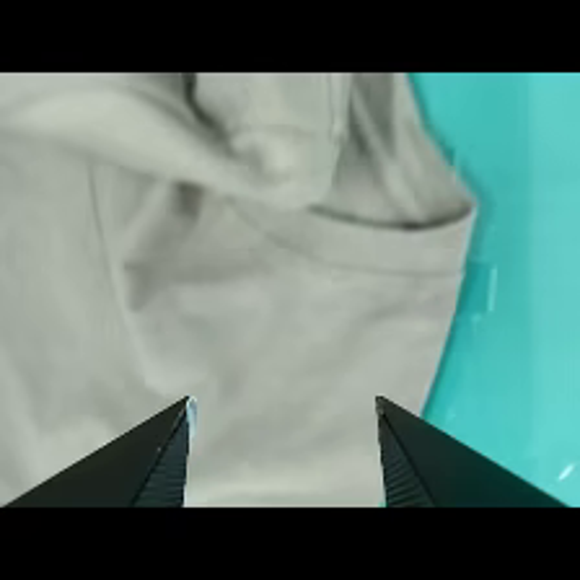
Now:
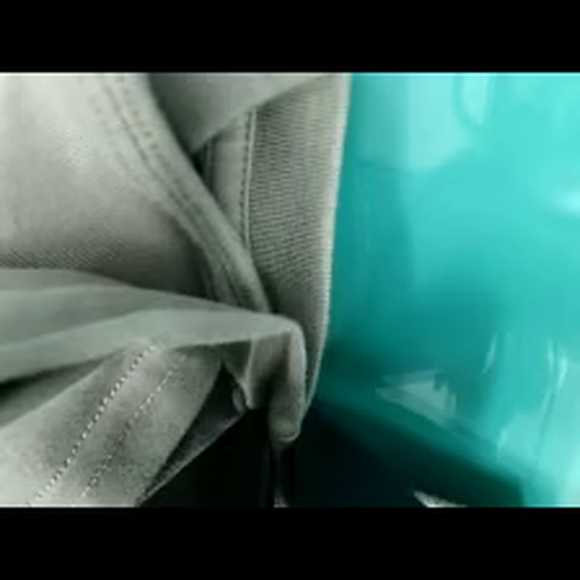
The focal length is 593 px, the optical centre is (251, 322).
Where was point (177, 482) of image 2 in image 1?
on the gripper
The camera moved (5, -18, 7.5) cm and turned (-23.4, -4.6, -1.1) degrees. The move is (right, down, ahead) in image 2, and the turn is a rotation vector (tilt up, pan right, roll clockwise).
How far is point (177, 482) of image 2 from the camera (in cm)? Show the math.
Match in image 1: it moves with the camera, so can't triangulate
Estimated depth ≈ 10.9 cm
